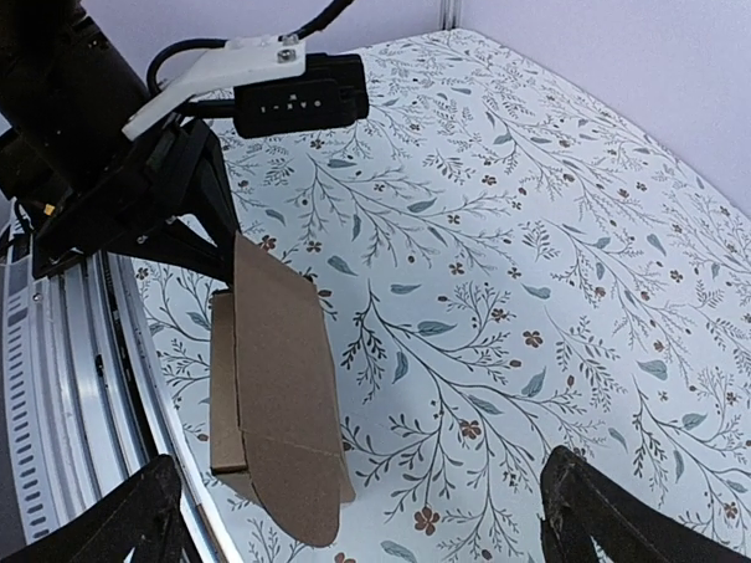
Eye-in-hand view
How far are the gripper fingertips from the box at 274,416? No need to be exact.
Approximately 0.07 metres.

